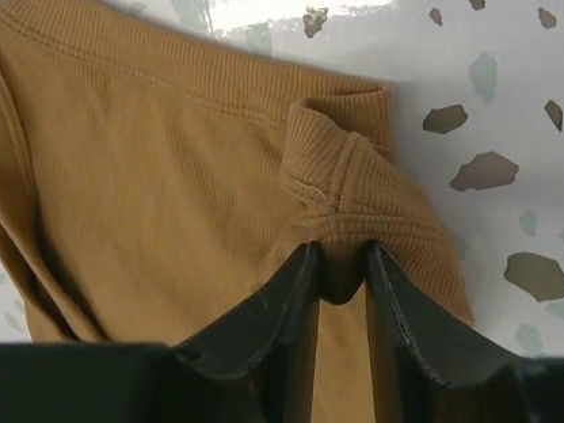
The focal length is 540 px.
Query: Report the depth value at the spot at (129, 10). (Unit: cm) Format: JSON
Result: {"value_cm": 19.7}
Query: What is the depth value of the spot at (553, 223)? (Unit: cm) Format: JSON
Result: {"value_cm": 15.4}
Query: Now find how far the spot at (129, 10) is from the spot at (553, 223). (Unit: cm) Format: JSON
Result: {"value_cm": 16.3}
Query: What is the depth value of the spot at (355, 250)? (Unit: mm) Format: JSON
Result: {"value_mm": 148}
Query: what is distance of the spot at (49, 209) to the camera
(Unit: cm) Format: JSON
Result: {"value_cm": 24.8}
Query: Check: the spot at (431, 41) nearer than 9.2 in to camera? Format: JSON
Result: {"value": true}
